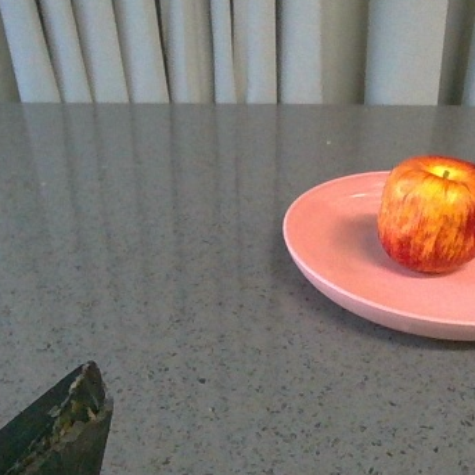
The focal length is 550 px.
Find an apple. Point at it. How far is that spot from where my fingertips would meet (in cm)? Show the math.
Where the fingertips would meet: pixel (323, 369), depth ≈ 10.2 cm
Apple: pixel (438, 213), depth ≈ 30.7 cm
Forward = object depth - fingertip depth = 30.7 - 10.2 = 20.5 cm
Right of the fingertips ≈ 8.2 cm
Down from the fingertips ≈ -4.3 cm
Straight-line distance = sqrt(forward^2 + right^2 + down^2) = sqrt(20.5^2 + 8.2^2 + (-4.3)^2) = 22.5 cm
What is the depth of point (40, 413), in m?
0.081
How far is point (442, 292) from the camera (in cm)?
32.8
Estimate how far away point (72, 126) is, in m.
0.640
